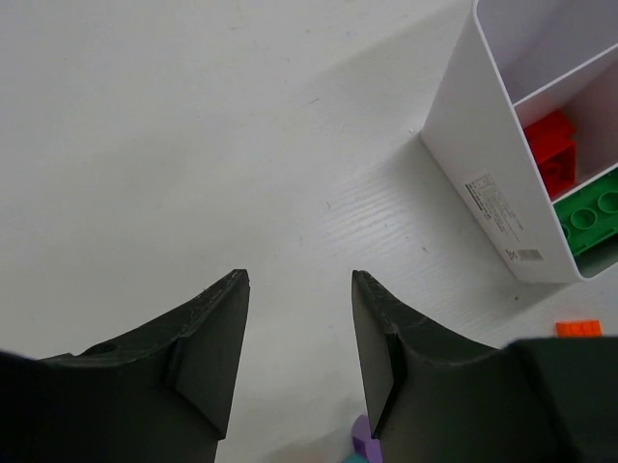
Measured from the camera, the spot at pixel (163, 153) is thirty-one centimetres away.
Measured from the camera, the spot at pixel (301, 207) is twenty-nine centimetres away.
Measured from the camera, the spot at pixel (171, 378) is seven centimetres away.
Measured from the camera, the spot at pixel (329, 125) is thirty centimetres away.
